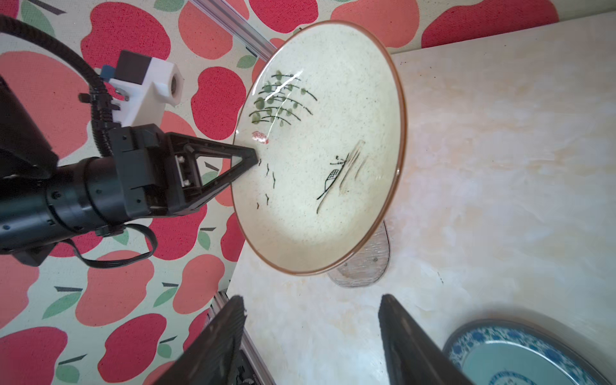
[INFO] distance camera to the plant drawing near (271, 101) (mm): 214
[INFO] lens-to-pixel (123, 356) distance (mm): 586
[INFO] more remote of pixel (107, 290) and pixel (192, 263): pixel (192, 263)
